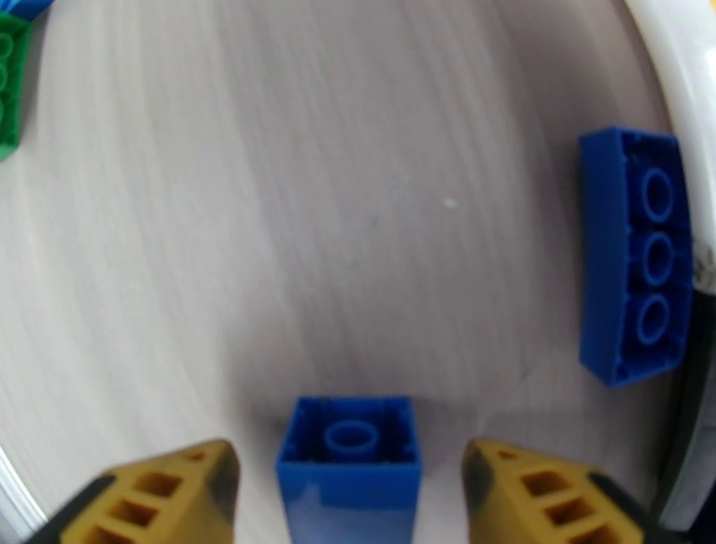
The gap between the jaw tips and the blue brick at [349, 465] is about 20 millimeters.
